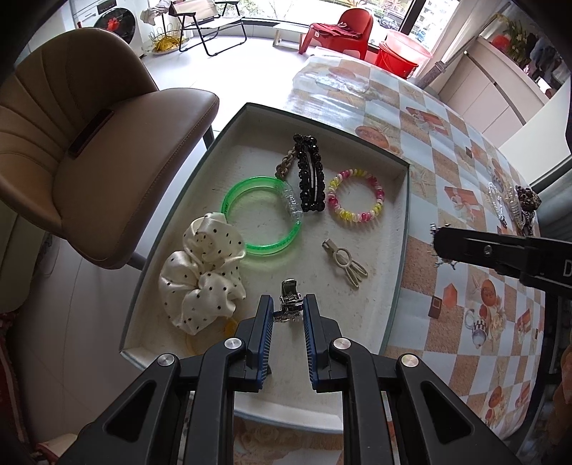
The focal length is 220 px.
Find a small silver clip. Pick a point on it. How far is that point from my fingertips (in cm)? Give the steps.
Where the fingertips would meet: pixel (288, 302), depth ~ 13.1 cm
Small silver clip: pixel (290, 300), depth ~ 13.0 cm
Forward = object depth - fingertip depth = 13.0 - 13.1 = -0.1 cm
Right of the fingertips ~ 0.1 cm
Down from the fingertips ~ -0.1 cm
Distance = sqrt(forward**2 + right**2 + down**2) = sqrt((-0.1)**2 + 0.1**2 + (-0.1)**2) = 0.2 cm
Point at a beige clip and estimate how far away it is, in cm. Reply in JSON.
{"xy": [354, 270], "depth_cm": 20.8}
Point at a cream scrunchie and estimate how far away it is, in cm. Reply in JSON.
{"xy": [199, 280], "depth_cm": 15.0}
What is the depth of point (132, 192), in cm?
33.1
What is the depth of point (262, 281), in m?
0.193
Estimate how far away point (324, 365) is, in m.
0.073
